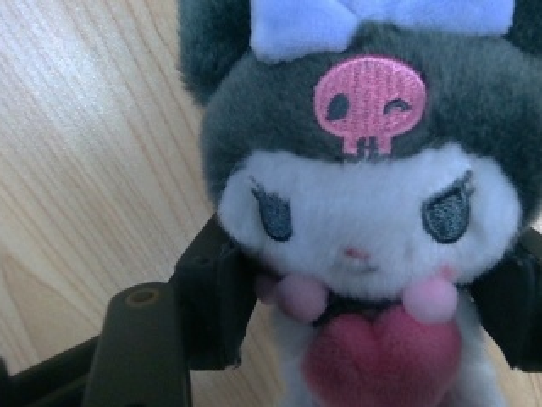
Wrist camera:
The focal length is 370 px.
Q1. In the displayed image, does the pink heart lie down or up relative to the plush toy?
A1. Down

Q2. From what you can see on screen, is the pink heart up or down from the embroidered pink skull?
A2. Down

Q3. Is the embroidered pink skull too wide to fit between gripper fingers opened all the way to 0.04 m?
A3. No

